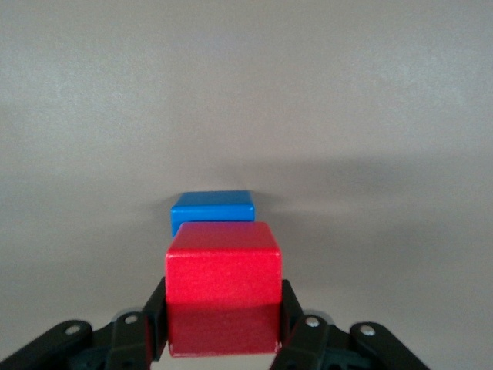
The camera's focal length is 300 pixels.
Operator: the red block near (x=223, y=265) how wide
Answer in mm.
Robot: 51 mm
